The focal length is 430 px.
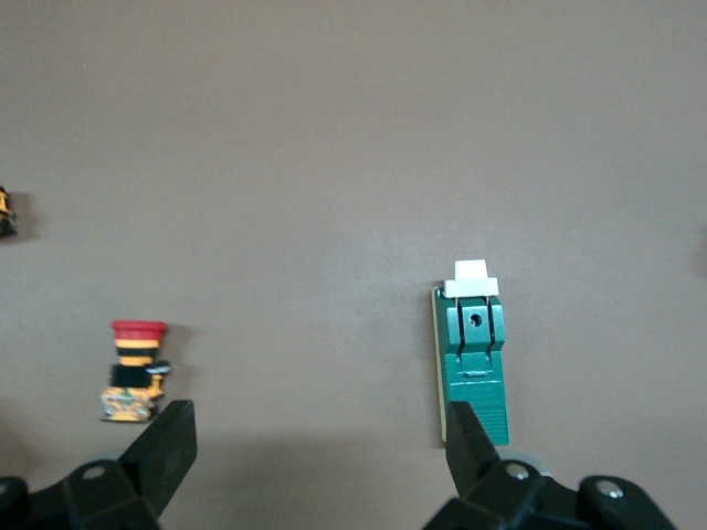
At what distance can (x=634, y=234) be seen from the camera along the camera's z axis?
1.205 feet

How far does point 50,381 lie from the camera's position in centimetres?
34.1

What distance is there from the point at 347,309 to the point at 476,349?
10.7 cm

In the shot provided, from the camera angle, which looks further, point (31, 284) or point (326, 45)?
point (326, 45)

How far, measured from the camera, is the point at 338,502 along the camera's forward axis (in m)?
0.325

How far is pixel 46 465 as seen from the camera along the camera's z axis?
329mm

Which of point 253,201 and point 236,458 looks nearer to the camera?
point 236,458

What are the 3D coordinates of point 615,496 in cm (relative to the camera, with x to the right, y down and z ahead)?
(5.7, 5.0, 9.4)

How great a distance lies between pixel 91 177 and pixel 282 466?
0.972 feet

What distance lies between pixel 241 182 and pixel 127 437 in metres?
0.226

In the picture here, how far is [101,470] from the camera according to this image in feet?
0.344

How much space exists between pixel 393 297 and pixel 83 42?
375 millimetres

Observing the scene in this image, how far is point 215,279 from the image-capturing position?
0.358 metres

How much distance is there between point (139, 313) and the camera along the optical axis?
35.2 cm

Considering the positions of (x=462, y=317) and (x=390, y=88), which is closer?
(x=462, y=317)

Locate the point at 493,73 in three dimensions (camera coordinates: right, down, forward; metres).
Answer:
(0.127, -0.183, 0.396)

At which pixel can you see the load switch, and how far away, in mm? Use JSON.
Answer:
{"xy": [476, 358], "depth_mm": 313}

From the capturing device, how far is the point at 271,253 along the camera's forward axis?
1.188 ft
